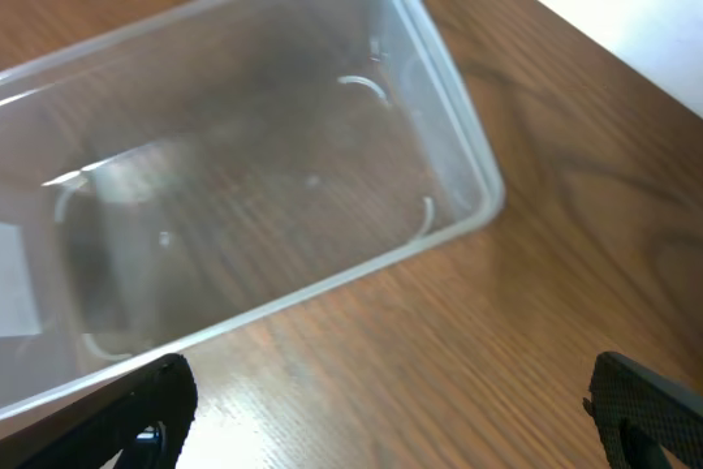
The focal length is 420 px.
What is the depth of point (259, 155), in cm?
33.0
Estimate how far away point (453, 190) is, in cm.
31.9
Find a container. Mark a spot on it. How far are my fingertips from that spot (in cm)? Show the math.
Where the fingertips would meet: at (383, 388), depth ~ 9.5 cm
Container: at (233, 154), depth ~ 33.1 cm
Forward = object depth - fingertip depth = 33.1 - 9.5 = 23.6 cm
Right of the fingertips ~ -11.8 cm
Down from the fingertips ~ -9.6 cm
Distance = sqrt(forward**2 + right**2 + down**2) = sqrt(23.6**2 + (-11.8)**2 + (-9.6)**2) = 28.1 cm
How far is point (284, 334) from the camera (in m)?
0.302
